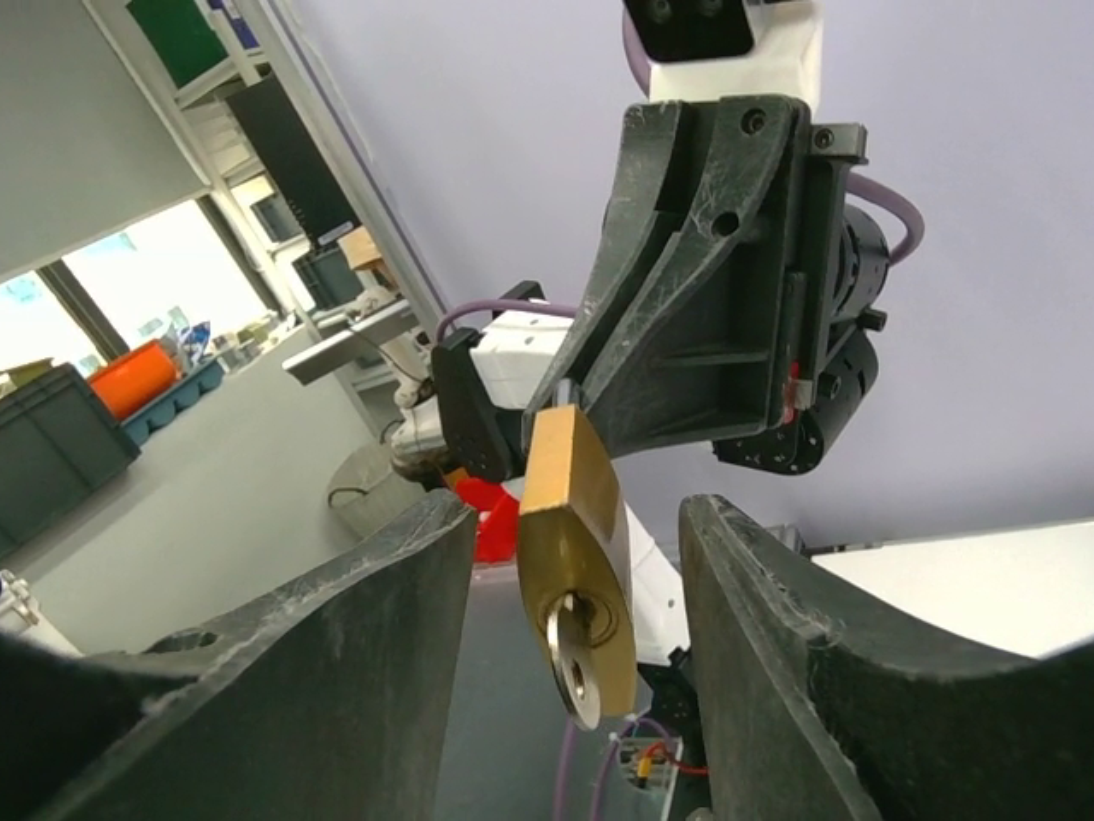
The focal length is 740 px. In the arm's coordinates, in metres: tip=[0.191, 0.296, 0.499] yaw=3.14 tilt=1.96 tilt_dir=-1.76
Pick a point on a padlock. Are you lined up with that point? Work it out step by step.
Padlock: at (566, 508)
Where the gripper would land if lowered vertically: (575, 497)
Error right in the image ≈ 0.005 m
Error up in the image ≈ -0.025 m
Image right, in the arm's axes = (cos(yaw), sin(yaw)) = (cos(3.14), sin(3.14)) = (-1.000, 0.002)
Image up, in the arm's axes = (-sin(yaw), cos(yaw)) = (-0.002, -1.000)
Move = error right · image right + error up · image up = 0.005 · (-1.000, 0.002) + (-0.025) · (-0.002, -1.000) = (-0.005, 0.025) m
Target = tip + move = (0.191, 0.296) + (-0.005, 0.025) = (0.186, 0.321) m
Distance to move = √((-0.005)² + 0.025²) = 0.025 m
Lined up (within 0.02 m)? 0.025 ≥ 0.02, so no
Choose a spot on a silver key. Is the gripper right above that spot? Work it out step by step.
Silver key: at (571, 661)
Where the gripper would land if lowered vertically: (575, 497)
Error right in the image ≈ -0.004 m
Error up in the image ≈ -0.035 m
Image right, in the arm's axes = (cos(yaw), sin(yaw)) = (cos(3.14), sin(3.14)) = (-1.000, 0.002)
Image up, in the arm's axes = (-sin(yaw), cos(yaw)) = (-0.002, -1.000)
Move = error right · image right + error up · image up = -0.004 · (-1.000, 0.002) + (-0.035) · (-0.002, -1.000) = (0.004, 0.035) m
Target = tip + move = (0.191, 0.296) + (0.004, 0.035) = (0.195, 0.331) m
Distance to move = √(0.004² + 0.035²) = 0.035 m
Lined up (within 0.02 m)? 0.035 ≥ 0.02, so no
